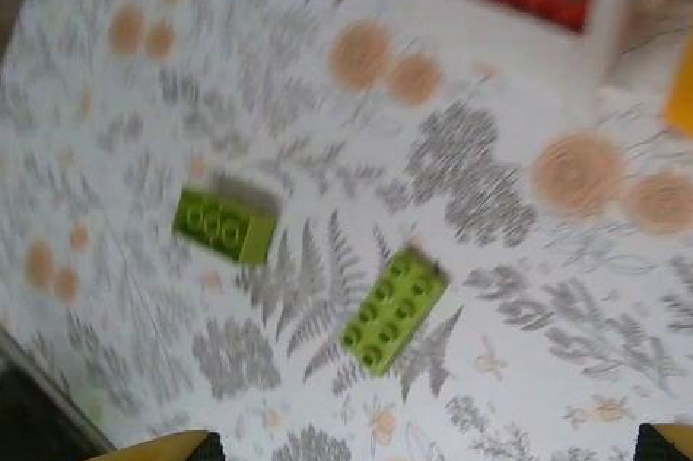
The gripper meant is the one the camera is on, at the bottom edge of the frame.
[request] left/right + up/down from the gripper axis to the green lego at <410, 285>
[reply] It's 6 mm left and 76 mm down.
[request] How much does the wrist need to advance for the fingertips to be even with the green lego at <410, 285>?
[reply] That'd be 189 mm.
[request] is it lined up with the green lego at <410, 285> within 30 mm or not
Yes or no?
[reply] no
